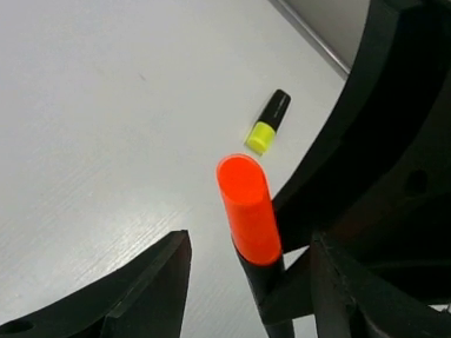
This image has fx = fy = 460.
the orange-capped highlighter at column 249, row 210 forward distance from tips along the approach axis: 0.007m
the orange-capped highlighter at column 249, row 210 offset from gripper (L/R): right: 0.001m
